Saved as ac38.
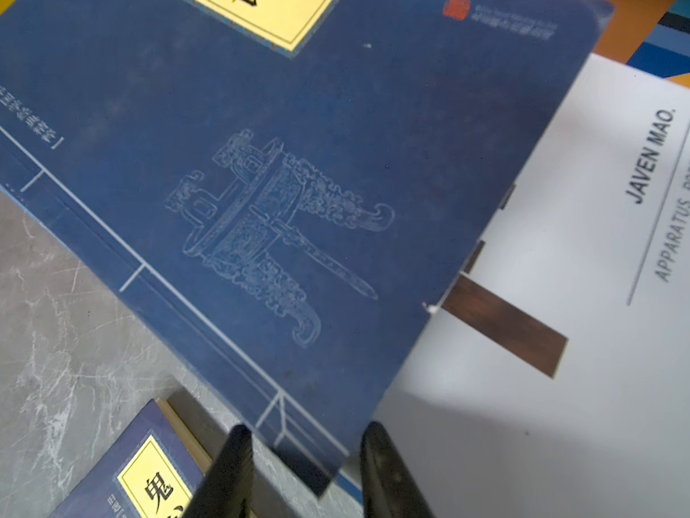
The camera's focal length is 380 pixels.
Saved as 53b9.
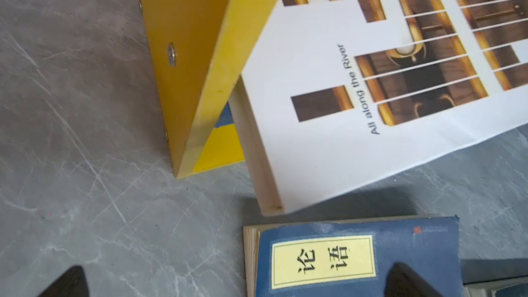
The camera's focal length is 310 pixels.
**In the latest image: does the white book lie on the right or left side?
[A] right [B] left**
[A]

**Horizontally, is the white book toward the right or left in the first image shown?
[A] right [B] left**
[A]

